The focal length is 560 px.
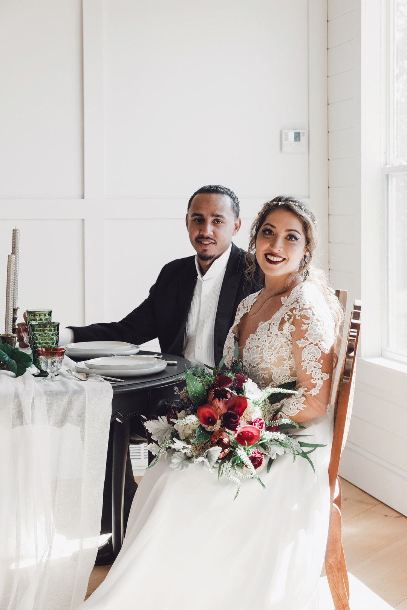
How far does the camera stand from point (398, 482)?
2.62 meters

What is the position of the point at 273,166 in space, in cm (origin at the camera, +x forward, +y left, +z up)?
(327, -41, 82)

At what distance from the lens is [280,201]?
6.02 ft

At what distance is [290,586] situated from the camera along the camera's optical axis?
144 centimetres

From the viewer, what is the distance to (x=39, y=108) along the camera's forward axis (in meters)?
3.00

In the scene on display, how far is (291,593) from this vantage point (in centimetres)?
144

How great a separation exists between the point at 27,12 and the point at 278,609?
9.91ft

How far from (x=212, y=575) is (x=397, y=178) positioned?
2.12 m

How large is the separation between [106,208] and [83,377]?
5.25 feet

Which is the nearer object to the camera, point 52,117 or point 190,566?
point 190,566

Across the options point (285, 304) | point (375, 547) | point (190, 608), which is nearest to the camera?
point (190, 608)

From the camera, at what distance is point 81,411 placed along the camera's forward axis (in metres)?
1.59

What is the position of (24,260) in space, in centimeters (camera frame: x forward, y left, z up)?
(305, 98, 25)

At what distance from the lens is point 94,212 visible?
308cm

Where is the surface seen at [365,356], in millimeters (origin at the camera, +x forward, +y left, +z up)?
(2893, -844, -266)

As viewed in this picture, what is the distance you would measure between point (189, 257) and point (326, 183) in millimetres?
1137

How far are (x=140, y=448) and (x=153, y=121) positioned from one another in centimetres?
185

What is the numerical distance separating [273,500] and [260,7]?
2804 millimetres

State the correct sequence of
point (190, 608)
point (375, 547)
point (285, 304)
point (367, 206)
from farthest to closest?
point (367, 206)
point (375, 547)
point (285, 304)
point (190, 608)

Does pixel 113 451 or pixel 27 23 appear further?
pixel 27 23

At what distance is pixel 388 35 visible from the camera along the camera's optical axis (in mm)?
2818

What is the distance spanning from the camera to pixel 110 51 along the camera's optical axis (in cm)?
305

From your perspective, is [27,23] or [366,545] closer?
[366,545]
